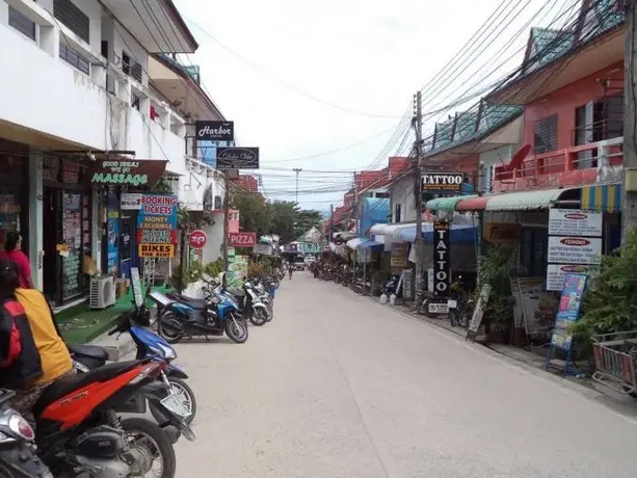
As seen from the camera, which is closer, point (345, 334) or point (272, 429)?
point (272, 429)

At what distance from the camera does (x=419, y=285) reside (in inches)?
932

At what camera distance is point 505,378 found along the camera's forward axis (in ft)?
31.0

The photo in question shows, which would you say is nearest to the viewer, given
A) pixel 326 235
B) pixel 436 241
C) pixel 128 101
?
pixel 128 101

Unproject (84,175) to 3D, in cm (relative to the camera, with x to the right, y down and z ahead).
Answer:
(-486, -133, 1314)

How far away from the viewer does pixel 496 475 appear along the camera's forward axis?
5013 millimetres

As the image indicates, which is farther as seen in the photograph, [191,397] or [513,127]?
[513,127]

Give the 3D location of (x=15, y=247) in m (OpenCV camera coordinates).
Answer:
(-3.41, 0.10, 7.06)

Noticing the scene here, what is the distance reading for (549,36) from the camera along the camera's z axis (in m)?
19.7

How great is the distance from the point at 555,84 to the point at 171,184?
11.1 meters

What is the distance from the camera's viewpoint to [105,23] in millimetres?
14396

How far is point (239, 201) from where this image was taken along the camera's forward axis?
3868 centimetres

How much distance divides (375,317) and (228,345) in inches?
318

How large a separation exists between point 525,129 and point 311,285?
2359 centimetres

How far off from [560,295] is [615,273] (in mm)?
2462

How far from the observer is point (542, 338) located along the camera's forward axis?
12.9 meters

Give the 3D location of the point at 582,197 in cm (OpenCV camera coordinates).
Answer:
(446, -70, 1126)

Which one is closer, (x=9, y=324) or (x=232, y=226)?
(x=9, y=324)

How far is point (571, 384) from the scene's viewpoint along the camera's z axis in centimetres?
918

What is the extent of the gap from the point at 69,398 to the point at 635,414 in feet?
20.5

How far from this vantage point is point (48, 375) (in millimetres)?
4226

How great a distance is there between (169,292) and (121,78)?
16.6ft

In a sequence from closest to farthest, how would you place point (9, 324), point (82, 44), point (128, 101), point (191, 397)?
point (9, 324), point (191, 397), point (82, 44), point (128, 101)
